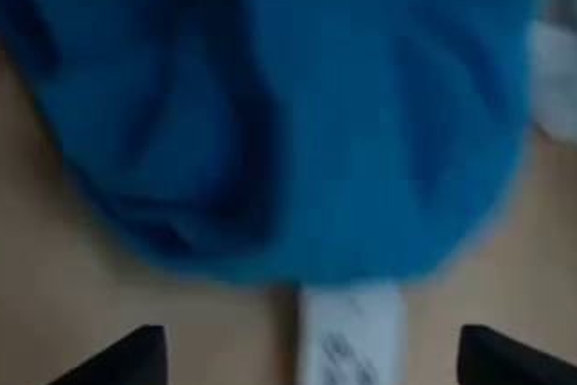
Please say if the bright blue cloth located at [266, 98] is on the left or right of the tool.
Horizontally, the bright blue cloth located at [266, 98] is offset from the gripper to the left.
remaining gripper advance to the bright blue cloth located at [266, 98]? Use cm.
In the gripper's forward direction, the gap from the tips to the bright blue cloth located at [266, 98] measures 5.2 centimetres.
